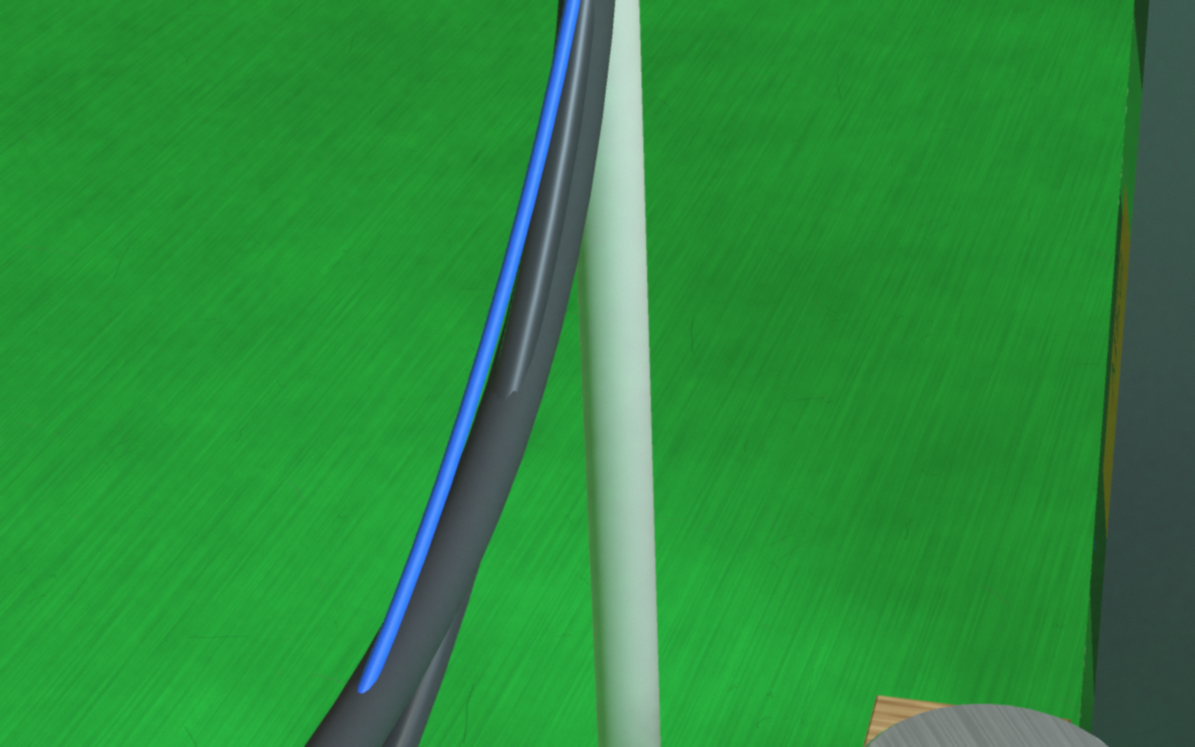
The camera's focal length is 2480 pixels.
proximity winner point [660, 383] vs point [131, 121]: point [660, 383]
camera proximity point [221, 703] vs point [1002, 398]: point [221, 703]
direct distance point [1002, 398]–point [1077, 570]: 0.120 m
